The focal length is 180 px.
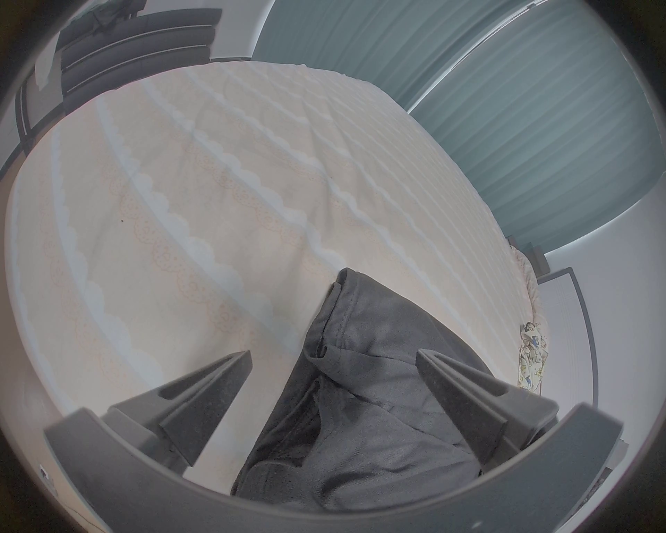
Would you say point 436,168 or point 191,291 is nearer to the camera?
point 191,291

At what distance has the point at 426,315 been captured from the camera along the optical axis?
17.6 centimetres

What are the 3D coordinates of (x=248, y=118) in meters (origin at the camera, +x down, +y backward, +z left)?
(-0.190, -0.178, 0.108)

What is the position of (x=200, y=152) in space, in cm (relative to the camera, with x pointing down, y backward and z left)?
(-10.8, -13.0, 12.5)

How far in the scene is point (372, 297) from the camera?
149mm

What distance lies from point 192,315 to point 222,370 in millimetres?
49

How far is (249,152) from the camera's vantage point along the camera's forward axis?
6.25 inches

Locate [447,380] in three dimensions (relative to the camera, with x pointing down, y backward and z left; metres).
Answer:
(0.049, -0.062, -0.050)

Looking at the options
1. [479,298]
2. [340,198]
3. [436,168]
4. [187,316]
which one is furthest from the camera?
[436,168]

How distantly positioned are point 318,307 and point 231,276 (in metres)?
0.07

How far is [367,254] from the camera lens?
0.608ft

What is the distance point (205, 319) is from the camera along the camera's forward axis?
9.6cm

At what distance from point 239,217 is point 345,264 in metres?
0.10

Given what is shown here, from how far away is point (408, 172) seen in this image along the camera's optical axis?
1.125 feet

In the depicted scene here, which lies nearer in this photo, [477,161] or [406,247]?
[406,247]

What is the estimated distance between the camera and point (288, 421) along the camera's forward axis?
0.09 m

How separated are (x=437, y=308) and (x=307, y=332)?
0.19m

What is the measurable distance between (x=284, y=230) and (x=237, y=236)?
0.04 metres

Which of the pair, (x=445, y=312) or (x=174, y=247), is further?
(x=445, y=312)

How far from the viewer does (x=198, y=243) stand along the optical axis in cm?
10.8

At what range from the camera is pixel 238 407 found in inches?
3.34

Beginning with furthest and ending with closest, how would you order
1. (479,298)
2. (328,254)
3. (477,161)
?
(477,161) → (479,298) → (328,254)

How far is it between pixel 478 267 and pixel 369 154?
370 mm
